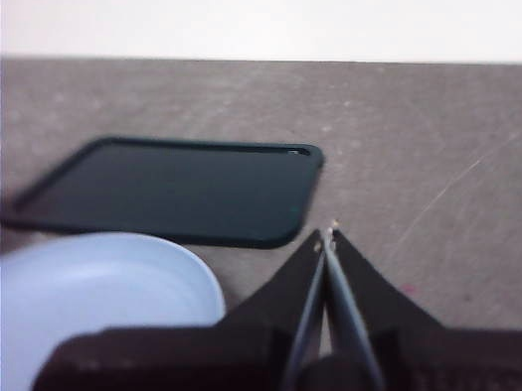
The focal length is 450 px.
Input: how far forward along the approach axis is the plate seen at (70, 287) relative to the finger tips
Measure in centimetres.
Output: 15.8 cm
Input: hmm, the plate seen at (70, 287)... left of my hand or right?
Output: Left
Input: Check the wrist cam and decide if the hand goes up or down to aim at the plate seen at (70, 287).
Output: Down
